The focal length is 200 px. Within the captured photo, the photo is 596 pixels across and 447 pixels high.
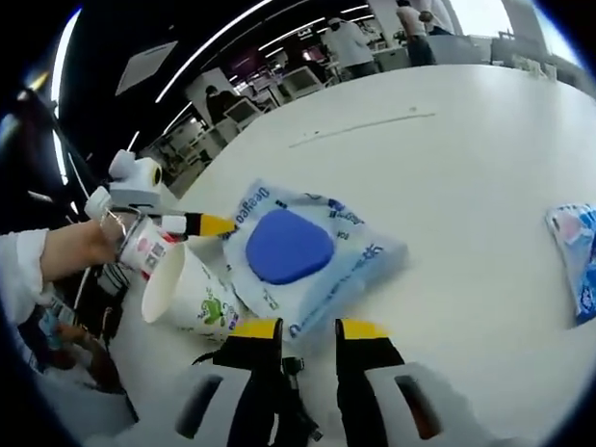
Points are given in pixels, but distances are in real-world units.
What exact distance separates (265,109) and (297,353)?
9.896 ft

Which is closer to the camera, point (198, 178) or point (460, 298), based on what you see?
point (460, 298)

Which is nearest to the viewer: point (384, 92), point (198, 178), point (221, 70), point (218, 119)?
point (384, 92)

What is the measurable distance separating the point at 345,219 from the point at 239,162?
425 mm

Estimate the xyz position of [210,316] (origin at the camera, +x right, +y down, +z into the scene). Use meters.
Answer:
(-0.068, 0.071, 0.134)

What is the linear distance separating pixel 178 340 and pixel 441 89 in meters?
0.68

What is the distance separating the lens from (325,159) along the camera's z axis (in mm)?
293

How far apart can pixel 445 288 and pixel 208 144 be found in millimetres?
4382

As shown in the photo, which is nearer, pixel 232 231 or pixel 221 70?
pixel 232 231

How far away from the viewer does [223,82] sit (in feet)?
14.65

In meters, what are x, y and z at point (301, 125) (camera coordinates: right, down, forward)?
(0.008, -0.247, 0.472)

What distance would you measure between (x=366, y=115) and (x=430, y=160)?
8.59 inches

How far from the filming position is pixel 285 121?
593mm

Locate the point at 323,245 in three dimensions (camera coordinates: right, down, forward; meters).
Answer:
(0.022, 0.018, 0.167)

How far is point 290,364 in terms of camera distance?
10.9 centimetres

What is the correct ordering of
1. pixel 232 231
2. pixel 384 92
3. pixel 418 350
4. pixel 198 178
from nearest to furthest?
pixel 418 350, pixel 232 231, pixel 384 92, pixel 198 178

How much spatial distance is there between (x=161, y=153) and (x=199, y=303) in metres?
6.02

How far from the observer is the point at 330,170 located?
0.868 feet

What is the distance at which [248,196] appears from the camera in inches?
10.51

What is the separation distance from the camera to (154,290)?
0.457ft

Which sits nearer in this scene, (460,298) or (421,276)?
(460,298)

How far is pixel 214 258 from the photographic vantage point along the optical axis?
0.863 feet

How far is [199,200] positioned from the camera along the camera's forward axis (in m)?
0.47
